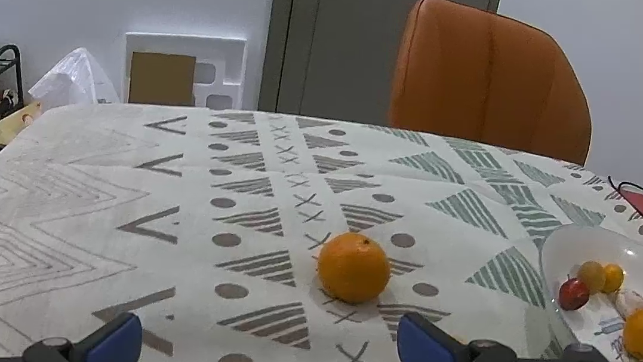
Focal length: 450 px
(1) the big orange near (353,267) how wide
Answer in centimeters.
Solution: 4.3 cm.
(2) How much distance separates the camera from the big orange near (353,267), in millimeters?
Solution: 250 mm.
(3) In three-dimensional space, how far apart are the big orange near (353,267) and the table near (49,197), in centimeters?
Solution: 22.3 cm.
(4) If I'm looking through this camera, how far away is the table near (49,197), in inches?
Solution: 11.9 in.
